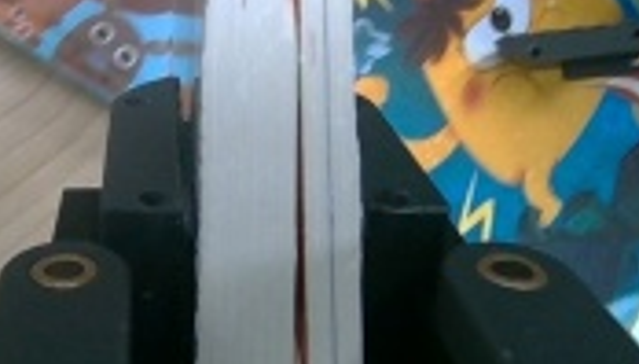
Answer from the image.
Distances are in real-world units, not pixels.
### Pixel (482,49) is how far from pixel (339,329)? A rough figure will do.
Around 8in.

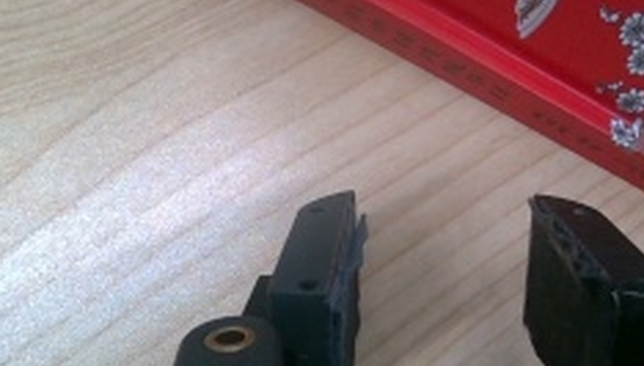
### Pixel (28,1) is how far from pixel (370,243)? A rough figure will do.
Around 3in.

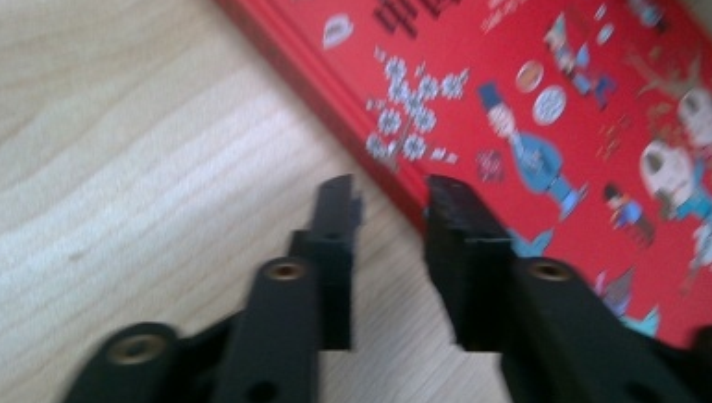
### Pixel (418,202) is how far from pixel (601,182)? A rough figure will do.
Around 3in.

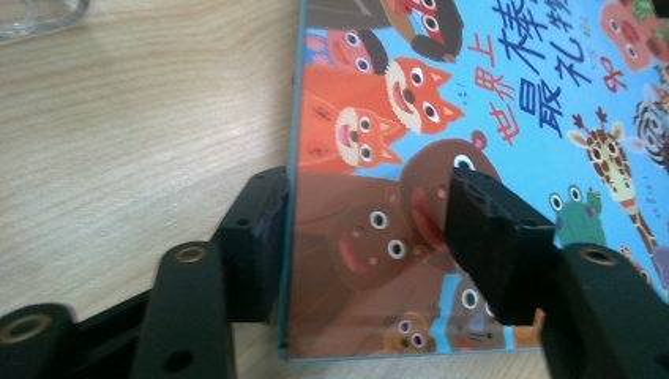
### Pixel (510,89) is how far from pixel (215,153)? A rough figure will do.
Around 5in.

